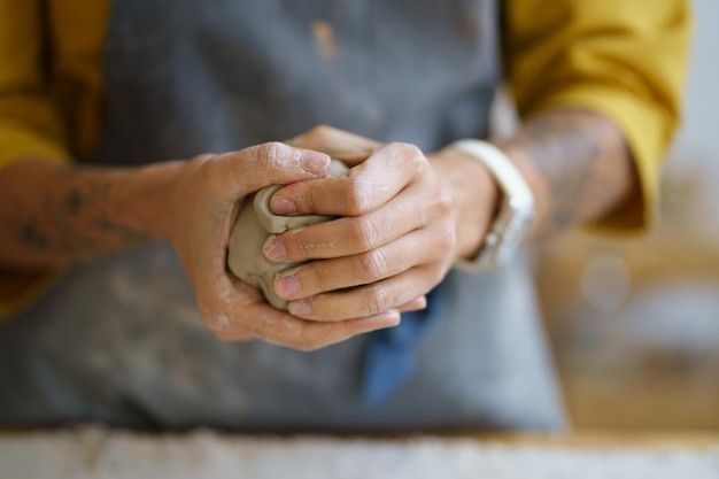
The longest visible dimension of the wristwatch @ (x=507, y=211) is 66 mm.
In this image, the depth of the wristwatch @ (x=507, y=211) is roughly 624 mm.
